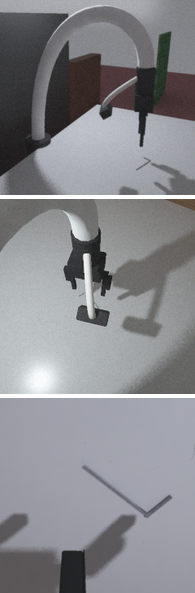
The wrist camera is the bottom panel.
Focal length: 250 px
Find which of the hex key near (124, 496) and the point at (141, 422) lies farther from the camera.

The hex key near (124, 496).

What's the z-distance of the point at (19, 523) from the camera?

22.2cm.

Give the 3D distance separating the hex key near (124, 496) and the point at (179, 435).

6.2cm.

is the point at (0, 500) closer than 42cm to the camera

Yes.

